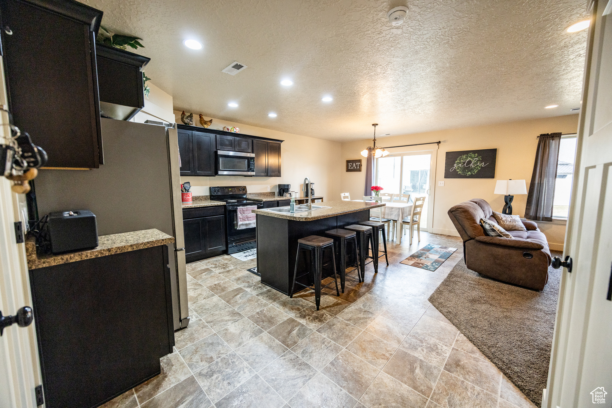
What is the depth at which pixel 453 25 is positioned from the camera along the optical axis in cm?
173

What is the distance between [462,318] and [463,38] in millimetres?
2501

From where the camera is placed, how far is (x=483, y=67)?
2355 mm

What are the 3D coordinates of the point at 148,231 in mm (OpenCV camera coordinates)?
(-1144, 204, 1648)

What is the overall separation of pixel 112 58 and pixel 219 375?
2.29m

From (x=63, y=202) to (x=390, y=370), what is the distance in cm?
237

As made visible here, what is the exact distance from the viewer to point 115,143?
1.55 meters

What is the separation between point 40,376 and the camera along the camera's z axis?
1084mm

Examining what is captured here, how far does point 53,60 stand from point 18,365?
1341 mm

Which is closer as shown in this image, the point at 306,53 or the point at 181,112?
the point at 306,53

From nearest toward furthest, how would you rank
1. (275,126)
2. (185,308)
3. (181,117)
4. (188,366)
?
(188,366)
(185,308)
(181,117)
(275,126)

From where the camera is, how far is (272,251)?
8.83ft

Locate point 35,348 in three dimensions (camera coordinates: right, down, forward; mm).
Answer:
(-1262, 672, 1054)

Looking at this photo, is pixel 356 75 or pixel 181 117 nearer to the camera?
pixel 356 75

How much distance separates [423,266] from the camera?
347 centimetres

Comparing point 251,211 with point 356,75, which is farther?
point 251,211

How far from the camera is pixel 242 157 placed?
458cm

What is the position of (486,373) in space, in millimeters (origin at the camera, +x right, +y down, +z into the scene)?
(1239, 1163, 1549)

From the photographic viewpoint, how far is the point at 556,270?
3.53m

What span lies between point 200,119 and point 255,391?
13.6 ft

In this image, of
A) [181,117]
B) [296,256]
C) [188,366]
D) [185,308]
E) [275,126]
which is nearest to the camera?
[188,366]

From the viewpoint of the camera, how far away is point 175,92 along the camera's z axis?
3076 millimetres

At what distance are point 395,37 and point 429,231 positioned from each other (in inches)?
199
